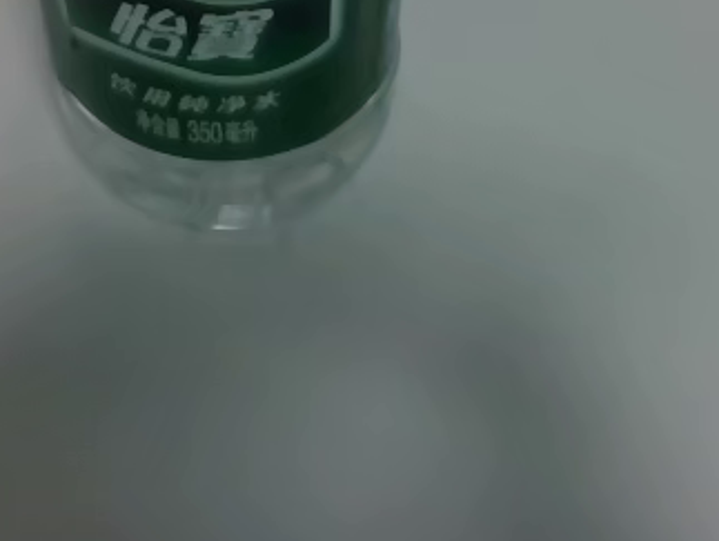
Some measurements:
Give the depth of the spot at pixel <406, 539> relative to the camera.
roughly 23 cm
the spot at pixel <682, 321> further from lens than the spot at pixel <479, 36>
no
Determine the distance from the spot at pixel <406, 539> to the spot at pixel <682, 321>.
roughly 7 cm
Give me the depth of the spot at pixel <297, 493>.
roughly 24 cm
